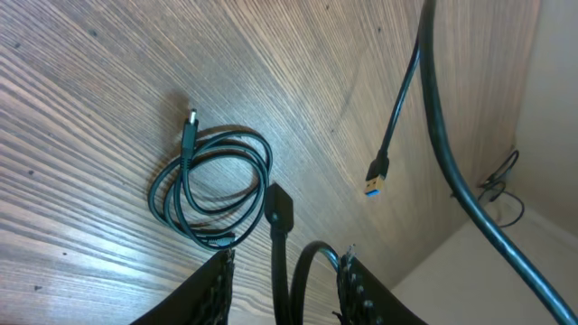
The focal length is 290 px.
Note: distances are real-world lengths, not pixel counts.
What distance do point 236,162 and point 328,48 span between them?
0.478 ft

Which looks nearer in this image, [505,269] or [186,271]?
[186,271]

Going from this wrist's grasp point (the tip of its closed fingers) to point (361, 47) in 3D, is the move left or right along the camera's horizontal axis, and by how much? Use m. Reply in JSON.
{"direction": "right", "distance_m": 0.075}

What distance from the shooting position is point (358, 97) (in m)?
0.34

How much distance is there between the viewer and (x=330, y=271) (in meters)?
0.58

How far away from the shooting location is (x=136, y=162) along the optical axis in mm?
248

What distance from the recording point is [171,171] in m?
0.27

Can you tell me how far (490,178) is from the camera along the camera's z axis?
2.473ft

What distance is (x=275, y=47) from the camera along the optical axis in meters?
0.25

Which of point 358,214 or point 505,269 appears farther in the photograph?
point 505,269

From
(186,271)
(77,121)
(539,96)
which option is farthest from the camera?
(539,96)

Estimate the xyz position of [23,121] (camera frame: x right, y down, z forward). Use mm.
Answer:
(-177, -28, 192)

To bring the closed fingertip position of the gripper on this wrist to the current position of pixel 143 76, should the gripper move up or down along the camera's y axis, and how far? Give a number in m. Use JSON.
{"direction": "up", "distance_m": 0.098}

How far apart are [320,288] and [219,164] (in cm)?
41.2

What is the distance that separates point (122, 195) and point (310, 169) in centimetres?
20.8

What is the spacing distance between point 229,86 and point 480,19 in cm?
34.3

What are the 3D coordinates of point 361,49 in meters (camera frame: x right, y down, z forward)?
(0.075, -0.119, 0.303)

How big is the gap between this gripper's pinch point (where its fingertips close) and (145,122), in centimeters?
19.1

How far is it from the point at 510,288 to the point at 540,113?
47.1 centimetres

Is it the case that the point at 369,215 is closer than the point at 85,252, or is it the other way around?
the point at 85,252

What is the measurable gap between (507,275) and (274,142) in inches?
32.09

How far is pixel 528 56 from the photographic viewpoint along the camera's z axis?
49.7cm

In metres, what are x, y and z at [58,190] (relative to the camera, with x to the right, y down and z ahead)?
(-0.182, 0.021, 0.228)

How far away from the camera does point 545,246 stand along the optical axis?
0.76 m

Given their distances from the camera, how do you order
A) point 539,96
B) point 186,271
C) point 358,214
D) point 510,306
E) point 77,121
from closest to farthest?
point 77,121 → point 186,271 → point 358,214 → point 539,96 → point 510,306

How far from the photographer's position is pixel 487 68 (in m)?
0.45

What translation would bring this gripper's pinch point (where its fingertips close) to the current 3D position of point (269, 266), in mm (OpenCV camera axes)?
(-30, 125, 355)
